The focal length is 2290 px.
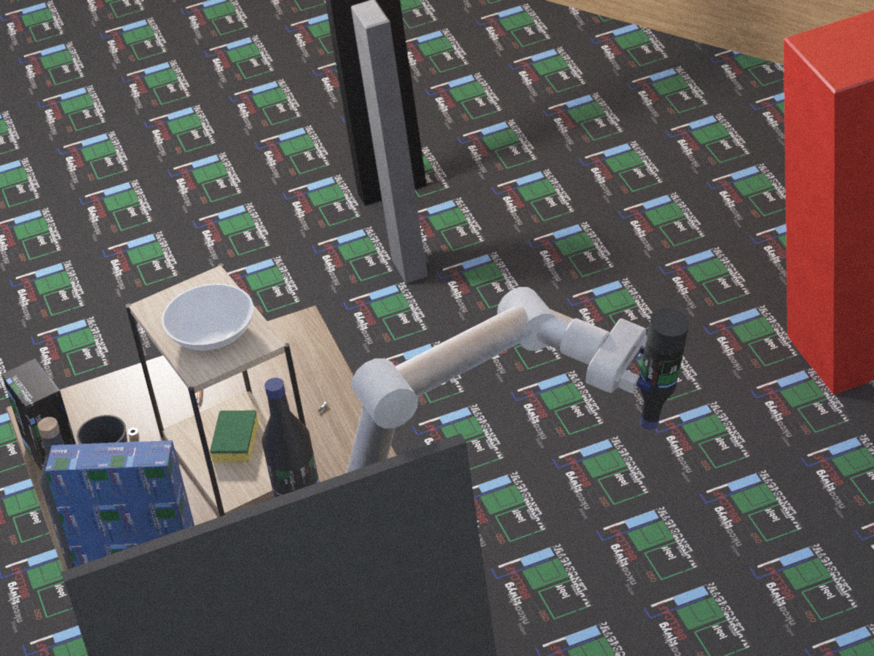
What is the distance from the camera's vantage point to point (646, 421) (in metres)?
3.657

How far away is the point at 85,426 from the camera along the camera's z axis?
378.0 centimetres

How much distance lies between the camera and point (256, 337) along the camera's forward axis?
3600mm

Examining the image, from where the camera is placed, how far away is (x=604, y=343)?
3600 mm

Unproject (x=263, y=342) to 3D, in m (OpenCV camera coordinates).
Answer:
(-0.272, 0.022, 3.589)

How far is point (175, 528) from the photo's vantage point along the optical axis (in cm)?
349.5

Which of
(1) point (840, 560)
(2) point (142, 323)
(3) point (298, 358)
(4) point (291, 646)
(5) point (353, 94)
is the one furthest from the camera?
(5) point (353, 94)

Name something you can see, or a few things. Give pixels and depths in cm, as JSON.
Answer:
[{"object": "bottle", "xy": [662, 361], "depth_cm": 353.3}]

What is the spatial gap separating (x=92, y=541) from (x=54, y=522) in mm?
102

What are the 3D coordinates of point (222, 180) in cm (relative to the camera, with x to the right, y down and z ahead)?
(-54.7, -37.6, 584.5)

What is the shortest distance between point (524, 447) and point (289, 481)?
147.3 cm

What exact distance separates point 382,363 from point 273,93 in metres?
2.862

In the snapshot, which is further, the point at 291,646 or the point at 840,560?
the point at 840,560

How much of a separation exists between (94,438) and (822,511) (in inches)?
66.22

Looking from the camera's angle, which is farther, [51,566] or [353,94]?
[353,94]

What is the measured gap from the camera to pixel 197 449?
12.570 feet

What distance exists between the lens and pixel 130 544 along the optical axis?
352.5 centimetres

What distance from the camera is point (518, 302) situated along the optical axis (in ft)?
11.942
